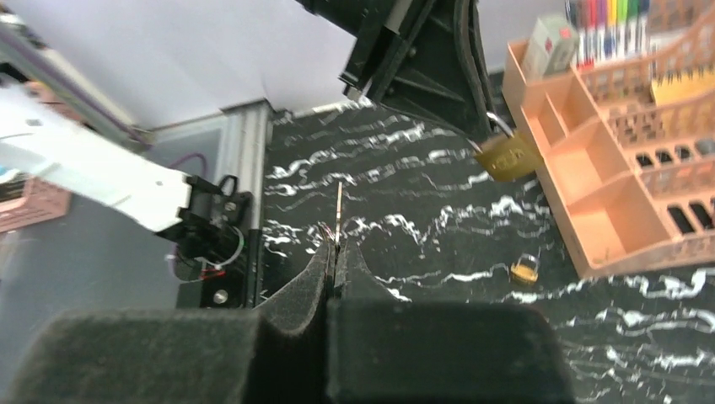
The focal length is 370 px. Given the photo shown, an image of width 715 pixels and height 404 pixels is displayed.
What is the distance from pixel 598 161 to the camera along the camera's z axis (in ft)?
1.491

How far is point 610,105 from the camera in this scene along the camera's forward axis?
20.79 inches

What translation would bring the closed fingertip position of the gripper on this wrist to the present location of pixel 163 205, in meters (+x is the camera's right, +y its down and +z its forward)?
(-0.211, -0.018, 0.261)

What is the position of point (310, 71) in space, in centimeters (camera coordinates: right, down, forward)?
(-8.5, -24.2, 65.5)

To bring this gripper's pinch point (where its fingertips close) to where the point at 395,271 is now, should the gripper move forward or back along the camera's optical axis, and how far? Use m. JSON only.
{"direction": "forward", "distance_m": 0.339}

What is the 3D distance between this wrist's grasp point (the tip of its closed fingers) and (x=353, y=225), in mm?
387

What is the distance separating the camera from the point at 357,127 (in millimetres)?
627

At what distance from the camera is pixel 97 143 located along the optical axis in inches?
14.17

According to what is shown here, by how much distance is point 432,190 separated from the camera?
534 millimetres

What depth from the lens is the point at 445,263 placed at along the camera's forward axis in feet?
1.567

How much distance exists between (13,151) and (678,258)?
65.4cm

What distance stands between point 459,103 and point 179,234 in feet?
1.207

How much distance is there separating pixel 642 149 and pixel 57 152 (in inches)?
26.50

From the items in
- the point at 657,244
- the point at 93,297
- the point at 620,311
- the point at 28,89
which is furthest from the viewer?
the point at 93,297

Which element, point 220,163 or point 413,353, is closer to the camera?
point 413,353

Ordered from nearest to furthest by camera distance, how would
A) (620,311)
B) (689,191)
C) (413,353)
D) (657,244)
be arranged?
(413,353) < (657,244) < (620,311) < (689,191)

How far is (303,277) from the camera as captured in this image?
0.103 metres

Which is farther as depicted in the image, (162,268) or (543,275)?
(162,268)

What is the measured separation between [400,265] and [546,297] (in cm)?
18.0

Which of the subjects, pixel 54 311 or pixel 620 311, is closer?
pixel 620 311

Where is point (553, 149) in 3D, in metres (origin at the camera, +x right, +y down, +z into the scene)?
(0.255, -0.074, 0.474)

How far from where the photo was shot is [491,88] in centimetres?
60.1

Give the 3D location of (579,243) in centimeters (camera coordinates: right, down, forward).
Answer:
(25.3, 4.3, 41.4)

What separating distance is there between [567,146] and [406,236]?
0.240m

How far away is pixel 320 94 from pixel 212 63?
0.198 metres

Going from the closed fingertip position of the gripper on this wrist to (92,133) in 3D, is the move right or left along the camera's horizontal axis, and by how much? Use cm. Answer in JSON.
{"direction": "left", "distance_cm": 25.7}

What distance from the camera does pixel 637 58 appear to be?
1.505 feet
